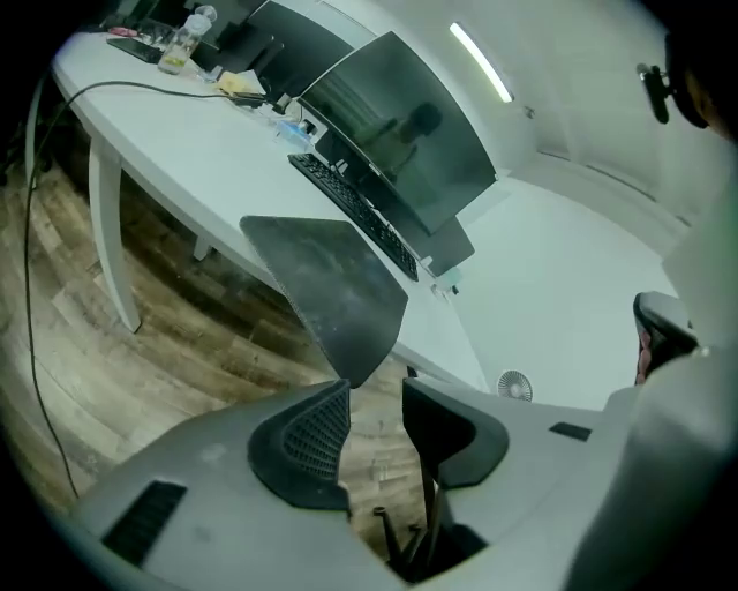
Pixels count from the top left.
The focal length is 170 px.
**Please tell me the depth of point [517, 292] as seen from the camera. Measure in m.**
approx. 1.214 meters

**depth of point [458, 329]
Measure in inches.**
approx. 26.0 inches

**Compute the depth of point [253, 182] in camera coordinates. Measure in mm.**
approx. 171 millimeters

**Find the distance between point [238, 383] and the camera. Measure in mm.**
approx. 566 millimeters

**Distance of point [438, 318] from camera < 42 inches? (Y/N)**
Y

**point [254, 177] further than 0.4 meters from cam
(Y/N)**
N

